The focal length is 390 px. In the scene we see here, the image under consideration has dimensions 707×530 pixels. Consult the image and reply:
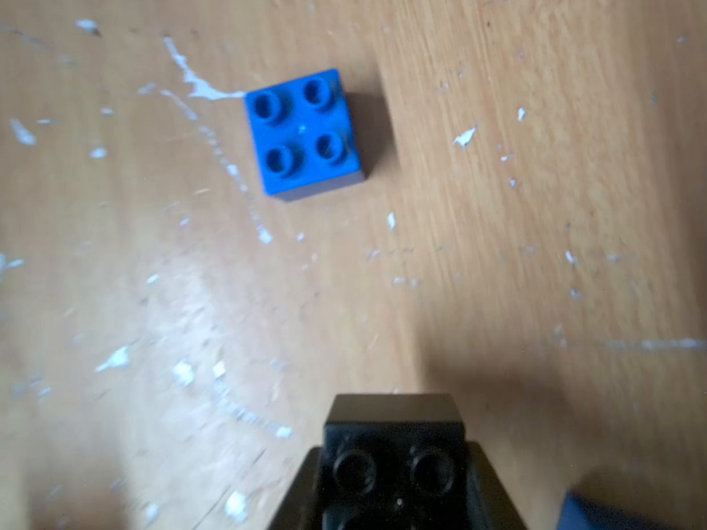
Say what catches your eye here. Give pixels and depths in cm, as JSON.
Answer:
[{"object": "black brick", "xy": [390, 430], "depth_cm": 8.3}]

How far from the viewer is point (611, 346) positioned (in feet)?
0.410

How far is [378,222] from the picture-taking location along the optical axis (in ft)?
0.440

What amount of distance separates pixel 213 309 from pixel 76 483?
7.9cm

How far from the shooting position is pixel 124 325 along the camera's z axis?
148 millimetres

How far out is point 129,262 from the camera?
5.78 inches

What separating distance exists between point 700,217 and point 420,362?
0.104m

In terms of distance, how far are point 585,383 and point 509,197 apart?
6.4 cm

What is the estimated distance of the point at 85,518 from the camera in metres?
0.153

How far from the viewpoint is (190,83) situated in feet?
0.464

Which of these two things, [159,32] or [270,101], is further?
[159,32]

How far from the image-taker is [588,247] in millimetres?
125

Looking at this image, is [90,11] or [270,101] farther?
[90,11]

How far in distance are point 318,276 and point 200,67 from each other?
8.3 centimetres

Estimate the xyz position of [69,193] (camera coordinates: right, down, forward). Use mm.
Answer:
(-104, -25, 149)

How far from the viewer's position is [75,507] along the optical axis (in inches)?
6.03

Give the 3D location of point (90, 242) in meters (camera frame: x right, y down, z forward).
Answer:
(-0.096, -0.008, 0.149)
